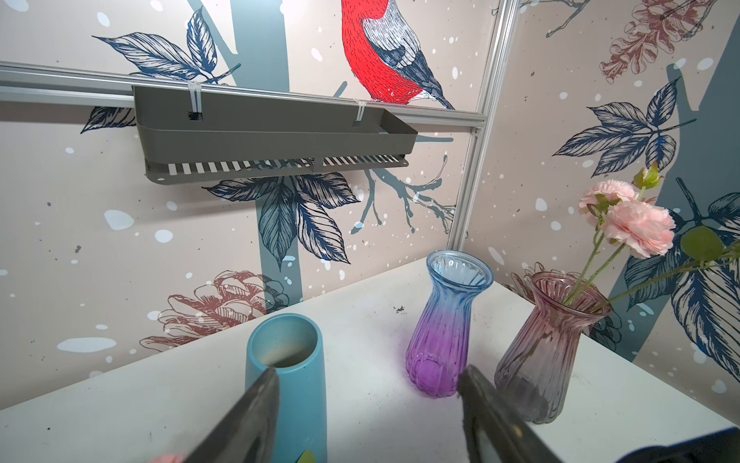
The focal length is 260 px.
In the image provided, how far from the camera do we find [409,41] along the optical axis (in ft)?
1.933

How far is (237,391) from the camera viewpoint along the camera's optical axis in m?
0.441

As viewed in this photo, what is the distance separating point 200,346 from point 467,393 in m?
0.569

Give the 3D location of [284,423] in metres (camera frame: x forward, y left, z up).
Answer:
(0.257, 0.082, -0.170)

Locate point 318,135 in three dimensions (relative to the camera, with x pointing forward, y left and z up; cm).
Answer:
(36.7, 7.2, 12.5)

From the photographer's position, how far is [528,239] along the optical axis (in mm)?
759

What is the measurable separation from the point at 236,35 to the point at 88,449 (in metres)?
0.583

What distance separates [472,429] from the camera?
8.6 centimetres

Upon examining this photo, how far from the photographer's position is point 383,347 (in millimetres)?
546

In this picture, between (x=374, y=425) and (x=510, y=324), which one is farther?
(x=510, y=324)

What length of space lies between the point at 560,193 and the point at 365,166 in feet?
1.772

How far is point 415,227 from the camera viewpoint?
2.730 ft

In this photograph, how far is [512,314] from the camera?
675 mm

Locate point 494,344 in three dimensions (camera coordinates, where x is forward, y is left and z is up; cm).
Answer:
(58.2, -26.9, -22.8)

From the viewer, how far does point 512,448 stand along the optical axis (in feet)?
0.206

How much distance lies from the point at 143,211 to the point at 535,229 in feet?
2.882

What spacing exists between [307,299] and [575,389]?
22.72 inches

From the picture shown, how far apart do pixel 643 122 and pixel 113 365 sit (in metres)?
1.081

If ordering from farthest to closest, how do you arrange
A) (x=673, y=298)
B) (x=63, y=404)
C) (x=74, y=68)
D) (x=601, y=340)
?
1. (x=601, y=340)
2. (x=673, y=298)
3. (x=63, y=404)
4. (x=74, y=68)

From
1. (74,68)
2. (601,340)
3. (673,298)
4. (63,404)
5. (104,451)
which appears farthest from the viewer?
(601,340)

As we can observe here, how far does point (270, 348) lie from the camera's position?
0.951 feet

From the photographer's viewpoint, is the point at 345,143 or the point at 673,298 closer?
the point at 345,143
